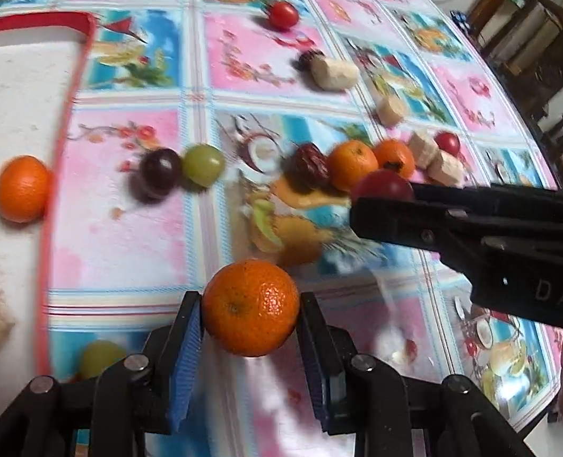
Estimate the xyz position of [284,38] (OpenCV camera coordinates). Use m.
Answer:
(0.007, -0.186, 0.283)

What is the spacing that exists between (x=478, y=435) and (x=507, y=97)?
533mm

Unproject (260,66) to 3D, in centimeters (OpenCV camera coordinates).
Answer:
(-1.5, -13.6, 25.2)

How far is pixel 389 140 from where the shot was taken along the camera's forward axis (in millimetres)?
221

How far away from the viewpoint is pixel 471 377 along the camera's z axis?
0.628 ft

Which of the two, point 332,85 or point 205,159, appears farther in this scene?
point 332,85

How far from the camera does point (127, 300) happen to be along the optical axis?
0.487 feet

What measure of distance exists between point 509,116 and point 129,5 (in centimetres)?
50.9

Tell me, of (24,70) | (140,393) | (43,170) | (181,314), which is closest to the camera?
(140,393)

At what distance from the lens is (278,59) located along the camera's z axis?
0.869 feet

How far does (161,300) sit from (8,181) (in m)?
0.100

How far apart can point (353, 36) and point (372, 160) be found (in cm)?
22.2

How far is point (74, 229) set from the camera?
152 millimetres

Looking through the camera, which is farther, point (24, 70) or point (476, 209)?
point (24, 70)

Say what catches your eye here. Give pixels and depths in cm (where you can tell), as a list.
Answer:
- mandarin (250,308): 10.3 cm
- red-rimmed white tray (56,133)

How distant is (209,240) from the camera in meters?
0.176

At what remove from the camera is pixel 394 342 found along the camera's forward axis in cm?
18.8

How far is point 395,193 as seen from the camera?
5.60 inches
